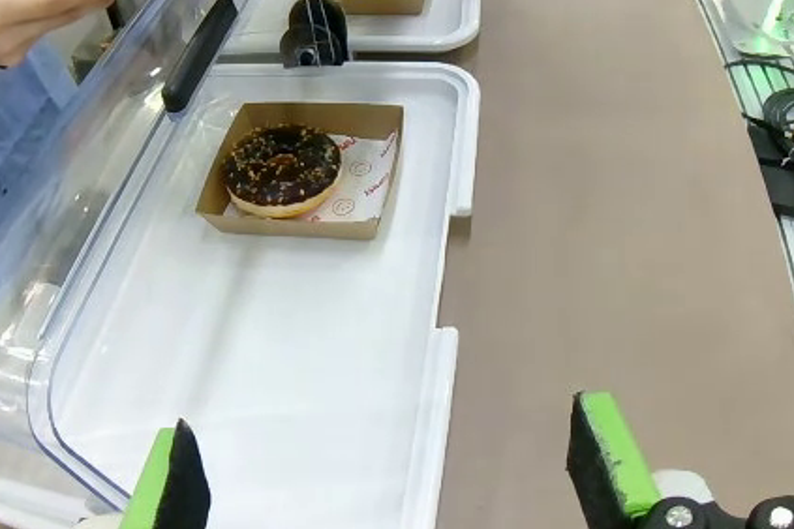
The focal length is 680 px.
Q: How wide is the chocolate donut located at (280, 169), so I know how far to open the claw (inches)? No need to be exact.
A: ~4 in
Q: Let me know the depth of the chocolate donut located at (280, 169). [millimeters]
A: ~524 mm
